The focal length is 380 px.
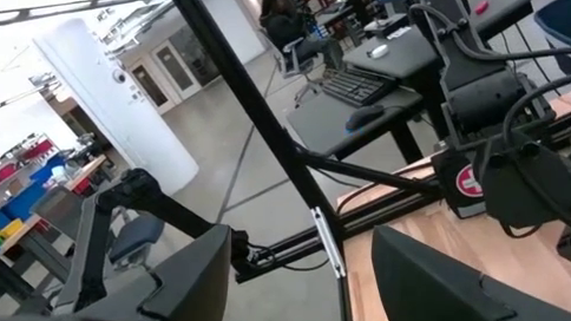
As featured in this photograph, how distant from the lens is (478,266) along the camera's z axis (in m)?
0.630

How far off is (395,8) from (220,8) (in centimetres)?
481.1

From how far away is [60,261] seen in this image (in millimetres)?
3165

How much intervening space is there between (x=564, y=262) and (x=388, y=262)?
0.610 m

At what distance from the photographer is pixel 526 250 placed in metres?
0.607

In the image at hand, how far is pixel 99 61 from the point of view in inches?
175.57

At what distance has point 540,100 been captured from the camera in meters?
0.353

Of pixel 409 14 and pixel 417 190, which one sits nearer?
pixel 409 14

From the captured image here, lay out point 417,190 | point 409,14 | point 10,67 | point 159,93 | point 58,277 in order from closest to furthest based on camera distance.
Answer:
point 409,14, point 417,190, point 58,277, point 10,67, point 159,93

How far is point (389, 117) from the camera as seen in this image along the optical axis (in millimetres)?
1159

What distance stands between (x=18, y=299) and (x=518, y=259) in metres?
3.876

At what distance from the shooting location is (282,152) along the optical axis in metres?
0.790

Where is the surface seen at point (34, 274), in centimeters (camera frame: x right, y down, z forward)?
(-241.7, 109.5, 348.3)

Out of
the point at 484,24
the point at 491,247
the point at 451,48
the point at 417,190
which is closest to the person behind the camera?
the point at 451,48

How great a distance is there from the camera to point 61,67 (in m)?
4.209

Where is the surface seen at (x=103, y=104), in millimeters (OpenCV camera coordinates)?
(-2173, -666, 4442)

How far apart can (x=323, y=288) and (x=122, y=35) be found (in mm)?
5153

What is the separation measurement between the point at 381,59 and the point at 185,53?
5196 millimetres

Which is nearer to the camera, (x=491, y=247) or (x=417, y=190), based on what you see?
(x=491, y=247)

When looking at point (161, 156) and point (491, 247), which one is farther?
point (161, 156)

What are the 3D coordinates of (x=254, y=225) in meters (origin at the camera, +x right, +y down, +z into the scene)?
(-0.267, 0.550, 3.173)

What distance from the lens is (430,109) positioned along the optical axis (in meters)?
1.160

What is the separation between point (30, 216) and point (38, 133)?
109.33 inches
